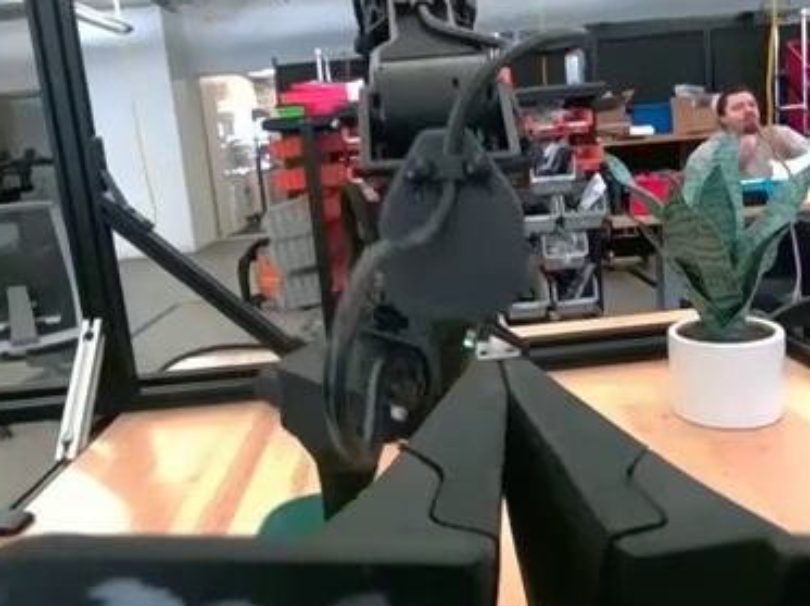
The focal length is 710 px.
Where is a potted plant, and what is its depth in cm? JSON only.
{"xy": [726, 344], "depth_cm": 60.3}
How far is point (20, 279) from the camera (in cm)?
293.7
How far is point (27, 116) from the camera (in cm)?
466.7
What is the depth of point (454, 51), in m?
0.38
